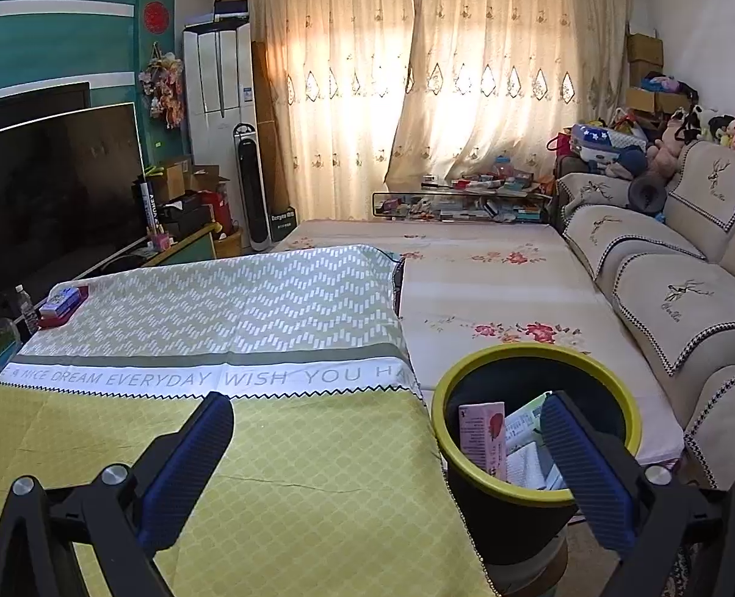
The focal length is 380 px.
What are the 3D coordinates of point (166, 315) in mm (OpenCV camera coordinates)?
(-298, 26, 502)

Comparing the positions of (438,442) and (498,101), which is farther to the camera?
(498,101)

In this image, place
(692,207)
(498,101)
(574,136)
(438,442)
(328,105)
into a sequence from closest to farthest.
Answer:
(438,442), (692,207), (574,136), (498,101), (328,105)

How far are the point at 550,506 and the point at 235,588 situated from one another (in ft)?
0.852

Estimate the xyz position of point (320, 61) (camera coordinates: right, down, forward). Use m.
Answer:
(-0.396, -1.885, 2.565)

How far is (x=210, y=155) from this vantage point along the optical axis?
8.170ft

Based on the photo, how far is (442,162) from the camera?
2818mm

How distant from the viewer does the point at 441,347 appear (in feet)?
4.263

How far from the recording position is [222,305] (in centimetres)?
52.1

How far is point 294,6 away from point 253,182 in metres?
1.570

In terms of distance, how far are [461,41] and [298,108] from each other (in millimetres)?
1421

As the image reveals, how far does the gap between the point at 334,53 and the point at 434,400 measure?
297.6cm

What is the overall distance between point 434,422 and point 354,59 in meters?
2.952

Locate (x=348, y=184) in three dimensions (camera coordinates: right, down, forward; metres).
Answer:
(-0.164, -0.944, 3.010)

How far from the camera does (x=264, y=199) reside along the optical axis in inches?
103.49

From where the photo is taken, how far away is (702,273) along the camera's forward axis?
0.954 m

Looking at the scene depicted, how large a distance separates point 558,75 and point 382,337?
291.1cm

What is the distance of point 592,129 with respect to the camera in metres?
1.882

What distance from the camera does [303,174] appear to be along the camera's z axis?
3015 mm

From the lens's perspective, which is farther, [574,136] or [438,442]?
[574,136]

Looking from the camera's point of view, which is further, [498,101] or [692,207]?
[498,101]

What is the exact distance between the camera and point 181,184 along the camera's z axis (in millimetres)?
2111

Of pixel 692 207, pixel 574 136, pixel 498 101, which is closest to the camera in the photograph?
pixel 692 207
